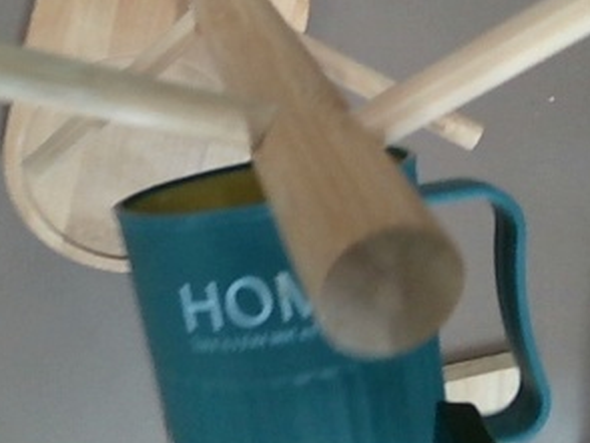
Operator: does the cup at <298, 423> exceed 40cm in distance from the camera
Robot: no
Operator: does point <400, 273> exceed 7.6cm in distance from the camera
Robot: yes
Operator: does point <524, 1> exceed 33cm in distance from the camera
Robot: yes
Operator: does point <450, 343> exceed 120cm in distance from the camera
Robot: no
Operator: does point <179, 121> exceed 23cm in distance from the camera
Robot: no
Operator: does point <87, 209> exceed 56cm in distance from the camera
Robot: no
